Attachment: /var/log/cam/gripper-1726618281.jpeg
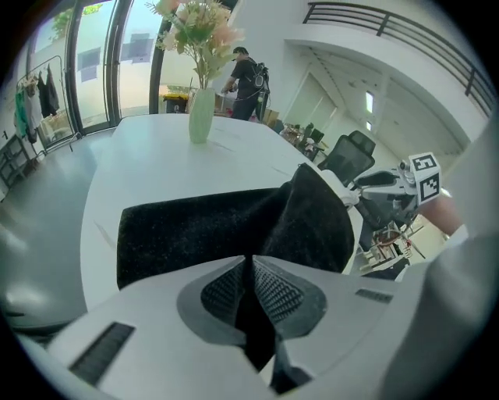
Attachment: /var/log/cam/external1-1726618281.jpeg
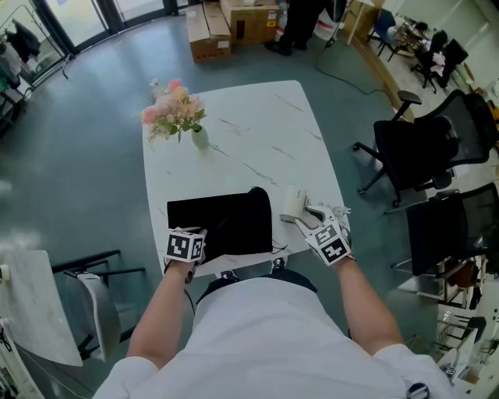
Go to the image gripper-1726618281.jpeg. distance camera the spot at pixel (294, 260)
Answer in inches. It's roughly 5.0 inches from the lens.
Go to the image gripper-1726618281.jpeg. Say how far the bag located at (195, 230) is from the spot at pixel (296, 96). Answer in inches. My estimate is 165.0 inches.
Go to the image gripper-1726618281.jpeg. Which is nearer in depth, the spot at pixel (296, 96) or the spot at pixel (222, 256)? The spot at pixel (222, 256) is closest.
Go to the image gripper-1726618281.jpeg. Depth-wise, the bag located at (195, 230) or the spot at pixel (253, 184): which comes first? The bag located at (195, 230), it seems.
